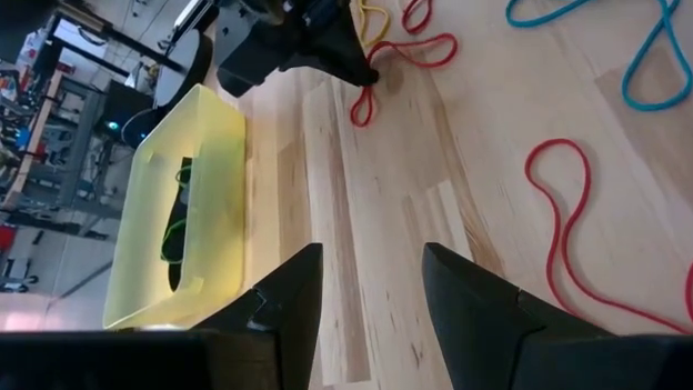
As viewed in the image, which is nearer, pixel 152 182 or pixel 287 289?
pixel 287 289

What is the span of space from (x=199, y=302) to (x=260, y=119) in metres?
0.221

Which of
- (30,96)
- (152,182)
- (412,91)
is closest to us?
(412,91)

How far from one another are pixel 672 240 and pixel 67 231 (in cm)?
413.8

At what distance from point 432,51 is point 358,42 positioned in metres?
0.060

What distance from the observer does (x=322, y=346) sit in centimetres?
27.2

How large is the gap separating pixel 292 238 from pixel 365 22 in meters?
0.222

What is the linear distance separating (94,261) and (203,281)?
12.658 ft

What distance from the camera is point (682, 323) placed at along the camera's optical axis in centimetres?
14.8

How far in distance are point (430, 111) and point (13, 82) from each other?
4.217 m

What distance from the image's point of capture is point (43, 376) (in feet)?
0.113

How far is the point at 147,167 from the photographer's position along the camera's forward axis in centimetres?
52.6

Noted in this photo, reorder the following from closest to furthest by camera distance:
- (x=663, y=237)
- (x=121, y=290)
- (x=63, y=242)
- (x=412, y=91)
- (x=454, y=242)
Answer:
(x=663, y=237) → (x=454, y=242) → (x=412, y=91) → (x=121, y=290) → (x=63, y=242)

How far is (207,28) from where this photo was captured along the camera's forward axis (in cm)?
68.1

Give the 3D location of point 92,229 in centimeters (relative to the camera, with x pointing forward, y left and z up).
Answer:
(340.3, 242.3, -33.0)

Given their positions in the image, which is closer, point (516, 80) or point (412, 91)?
point (516, 80)

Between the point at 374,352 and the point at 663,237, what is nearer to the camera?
the point at 663,237

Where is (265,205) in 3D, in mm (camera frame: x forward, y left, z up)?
(378, 84, -11)

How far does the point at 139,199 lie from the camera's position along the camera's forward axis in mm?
504

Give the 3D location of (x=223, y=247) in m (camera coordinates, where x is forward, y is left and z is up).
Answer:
(0.361, 0.124, -0.053)

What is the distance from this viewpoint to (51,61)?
3.406 meters

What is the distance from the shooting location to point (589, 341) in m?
0.045

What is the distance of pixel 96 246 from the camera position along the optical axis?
351.1cm
